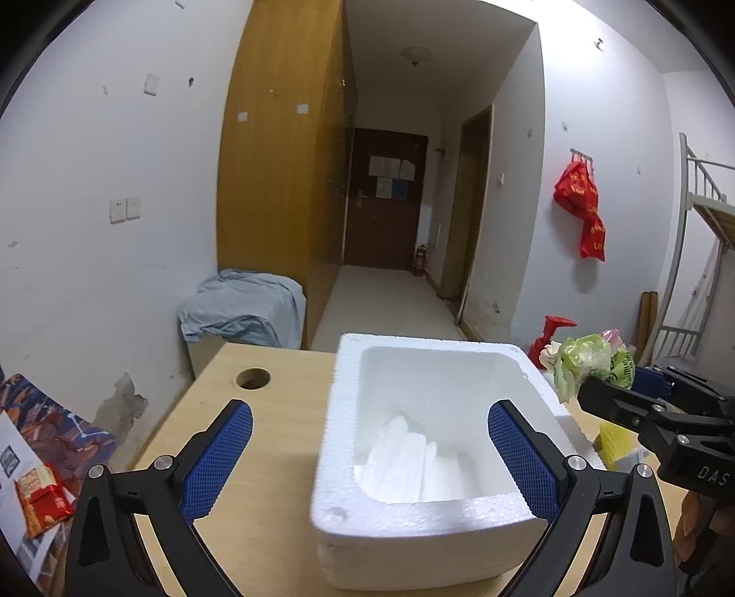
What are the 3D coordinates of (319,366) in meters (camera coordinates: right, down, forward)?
(-0.086, 0.082, 0.488)

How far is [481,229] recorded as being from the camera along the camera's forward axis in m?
2.126

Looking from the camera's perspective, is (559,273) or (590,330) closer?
(559,273)

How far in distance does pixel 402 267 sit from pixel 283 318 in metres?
3.042

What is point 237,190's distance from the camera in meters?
1.377

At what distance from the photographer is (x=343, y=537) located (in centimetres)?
9.3

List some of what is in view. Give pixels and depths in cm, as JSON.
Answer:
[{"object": "pack", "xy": [593, 363], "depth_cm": 11.0}, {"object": "white foam box", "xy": [427, 519], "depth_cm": 10.0}, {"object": "wooden table", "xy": [257, 459], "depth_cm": 28.8}]

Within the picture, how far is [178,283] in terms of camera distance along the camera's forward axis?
3.768ft

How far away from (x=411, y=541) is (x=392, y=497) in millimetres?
150

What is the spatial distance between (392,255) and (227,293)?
3058 mm

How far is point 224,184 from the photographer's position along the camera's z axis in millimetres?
1356

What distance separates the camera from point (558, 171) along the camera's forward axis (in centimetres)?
121.4

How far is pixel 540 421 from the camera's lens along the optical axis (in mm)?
175

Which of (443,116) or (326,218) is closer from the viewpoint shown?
(326,218)

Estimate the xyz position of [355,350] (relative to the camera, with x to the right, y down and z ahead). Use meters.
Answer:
(-0.011, 0.025, 0.229)

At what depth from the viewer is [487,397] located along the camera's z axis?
253 millimetres

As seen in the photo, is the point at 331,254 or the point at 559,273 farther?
the point at 331,254

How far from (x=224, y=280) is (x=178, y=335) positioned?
435 millimetres
